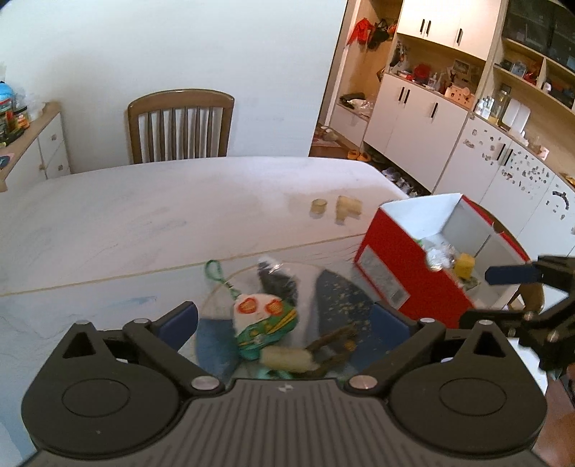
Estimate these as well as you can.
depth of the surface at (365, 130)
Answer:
About 259.1 cm.
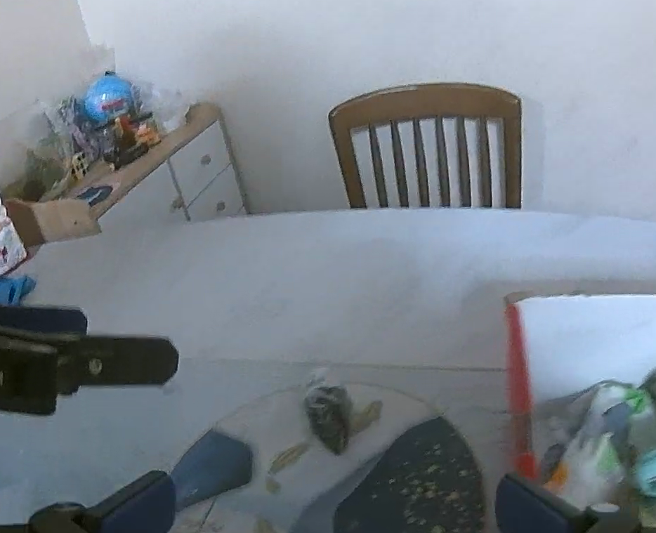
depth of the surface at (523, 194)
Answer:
About 131.5 cm.
